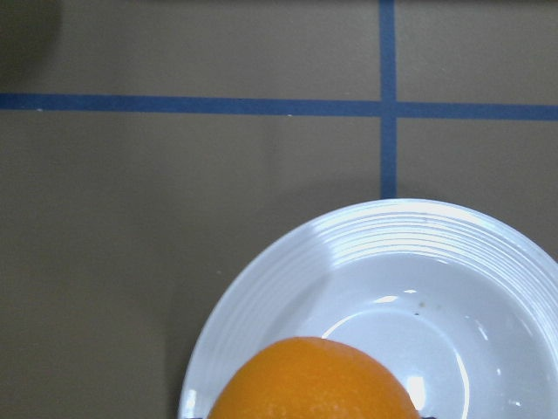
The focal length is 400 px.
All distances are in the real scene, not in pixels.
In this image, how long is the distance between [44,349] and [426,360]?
22.0 cm

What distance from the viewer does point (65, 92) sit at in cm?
24.6

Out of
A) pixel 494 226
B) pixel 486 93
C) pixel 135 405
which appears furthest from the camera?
pixel 486 93

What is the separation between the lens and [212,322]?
0.201 metres

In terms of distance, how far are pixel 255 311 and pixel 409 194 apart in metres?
0.118

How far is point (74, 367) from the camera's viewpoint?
0.765 ft

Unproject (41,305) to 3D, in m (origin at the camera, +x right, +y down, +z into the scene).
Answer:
(-0.138, 0.055, 0.235)

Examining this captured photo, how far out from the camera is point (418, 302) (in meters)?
0.227

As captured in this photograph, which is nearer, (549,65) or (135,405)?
(135,405)

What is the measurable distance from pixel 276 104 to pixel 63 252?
155mm

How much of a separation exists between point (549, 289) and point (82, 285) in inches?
10.18

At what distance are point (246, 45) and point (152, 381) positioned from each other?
0.208 meters

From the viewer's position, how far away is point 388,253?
213 millimetres

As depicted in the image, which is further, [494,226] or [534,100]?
[534,100]

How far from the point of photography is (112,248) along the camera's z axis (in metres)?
0.239

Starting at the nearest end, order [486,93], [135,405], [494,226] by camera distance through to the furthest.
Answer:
[494,226] → [135,405] → [486,93]

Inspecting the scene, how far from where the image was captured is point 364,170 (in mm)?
248

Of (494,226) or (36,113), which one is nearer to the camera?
(494,226)

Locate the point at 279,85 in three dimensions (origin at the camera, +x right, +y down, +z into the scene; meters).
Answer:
(0.000, -0.077, 0.250)

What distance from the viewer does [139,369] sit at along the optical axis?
9.22 inches

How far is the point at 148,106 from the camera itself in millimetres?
246

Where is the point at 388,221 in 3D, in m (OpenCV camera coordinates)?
(0.057, 0.005, 0.210)

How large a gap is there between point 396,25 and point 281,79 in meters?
0.081
